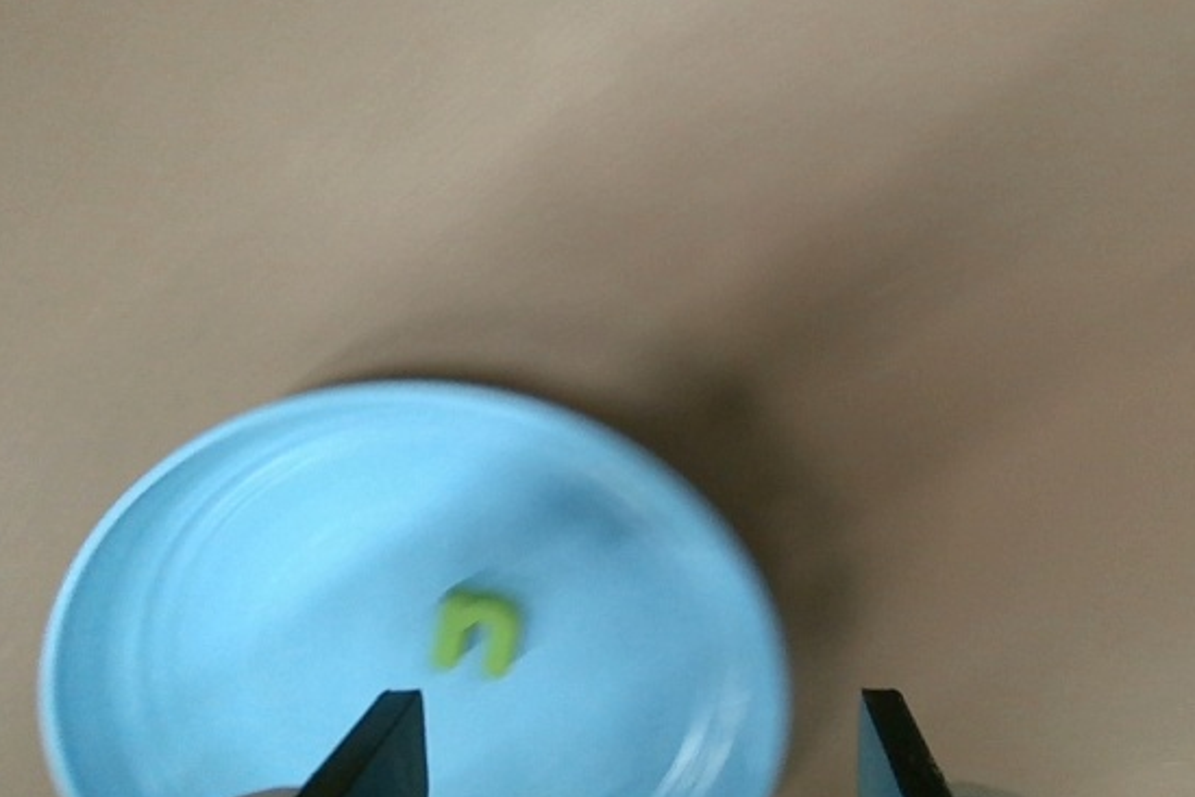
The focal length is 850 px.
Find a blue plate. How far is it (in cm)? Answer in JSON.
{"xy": [286, 573], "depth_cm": 23.3}
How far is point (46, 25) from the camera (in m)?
0.197
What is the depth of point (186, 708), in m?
0.239
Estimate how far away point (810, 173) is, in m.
0.220
